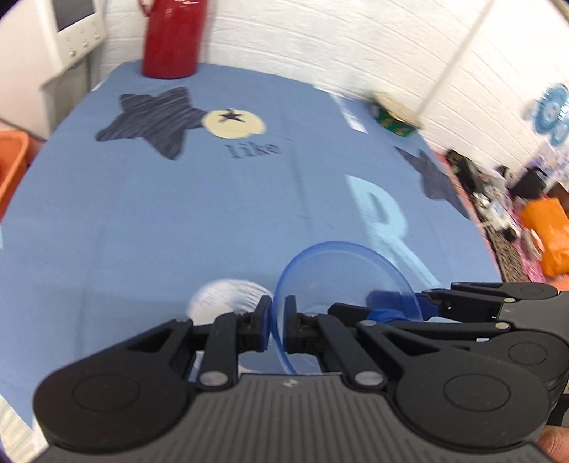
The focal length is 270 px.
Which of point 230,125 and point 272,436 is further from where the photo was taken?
point 230,125

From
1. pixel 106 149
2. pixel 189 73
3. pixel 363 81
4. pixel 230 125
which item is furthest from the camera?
pixel 363 81

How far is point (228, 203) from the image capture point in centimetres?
31.0

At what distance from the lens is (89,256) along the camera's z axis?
210 millimetres

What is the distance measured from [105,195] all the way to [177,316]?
172mm

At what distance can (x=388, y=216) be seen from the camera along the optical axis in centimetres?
40.2

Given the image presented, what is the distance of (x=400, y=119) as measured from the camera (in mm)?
579

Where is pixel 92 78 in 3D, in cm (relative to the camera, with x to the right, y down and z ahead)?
(-54.4, -42.5, 45.8)

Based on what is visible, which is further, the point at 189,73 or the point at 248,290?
the point at 189,73

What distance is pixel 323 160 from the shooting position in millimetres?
426

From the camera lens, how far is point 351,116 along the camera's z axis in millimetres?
582

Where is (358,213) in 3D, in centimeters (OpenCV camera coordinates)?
(9.4, -3.4, 38.0)

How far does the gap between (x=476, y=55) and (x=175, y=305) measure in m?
0.971

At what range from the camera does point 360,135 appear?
53.4 cm

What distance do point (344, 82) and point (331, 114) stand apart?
18.5 cm

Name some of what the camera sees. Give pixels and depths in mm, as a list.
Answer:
- white dish (228,296): 247 mm

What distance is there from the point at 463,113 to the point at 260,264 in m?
0.905

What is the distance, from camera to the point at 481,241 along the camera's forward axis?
484mm
